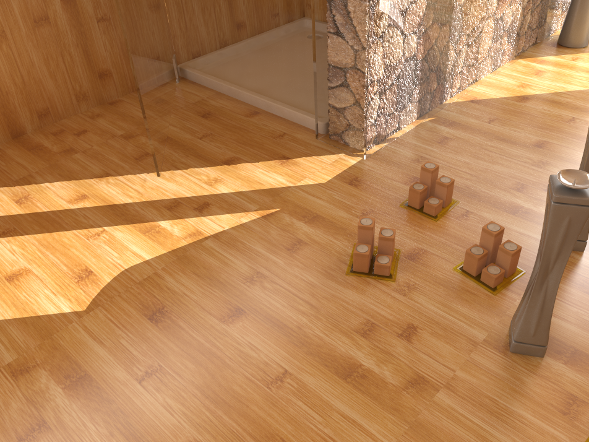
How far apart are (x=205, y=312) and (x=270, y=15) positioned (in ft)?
7.02

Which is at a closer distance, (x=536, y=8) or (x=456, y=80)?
(x=456, y=80)

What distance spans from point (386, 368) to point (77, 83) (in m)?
1.90

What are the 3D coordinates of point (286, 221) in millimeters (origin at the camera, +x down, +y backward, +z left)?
(3, -1771, 25)

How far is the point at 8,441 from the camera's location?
1.20m

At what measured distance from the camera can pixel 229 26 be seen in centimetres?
291

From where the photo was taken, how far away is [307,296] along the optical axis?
150cm

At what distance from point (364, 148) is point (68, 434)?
1331mm

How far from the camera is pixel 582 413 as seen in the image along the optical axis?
3.87 ft

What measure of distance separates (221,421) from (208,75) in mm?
1850

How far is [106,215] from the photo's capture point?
6.08ft

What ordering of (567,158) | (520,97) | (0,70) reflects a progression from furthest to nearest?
(520,97)
(0,70)
(567,158)

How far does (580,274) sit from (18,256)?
1655mm

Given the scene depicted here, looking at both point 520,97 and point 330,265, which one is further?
point 520,97

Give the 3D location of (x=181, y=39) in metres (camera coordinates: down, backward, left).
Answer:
(-0.91, -2.73, 0.56)

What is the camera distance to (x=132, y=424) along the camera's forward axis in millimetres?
1218

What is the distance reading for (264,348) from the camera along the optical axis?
136 centimetres

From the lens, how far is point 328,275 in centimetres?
156

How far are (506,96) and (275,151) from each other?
108 centimetres

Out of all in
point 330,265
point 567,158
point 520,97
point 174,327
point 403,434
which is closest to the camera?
point 403,434

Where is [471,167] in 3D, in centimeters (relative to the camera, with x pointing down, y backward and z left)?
(-19, -197, -64)

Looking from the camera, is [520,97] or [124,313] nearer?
[124,313]

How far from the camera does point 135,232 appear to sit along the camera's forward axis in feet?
5.80
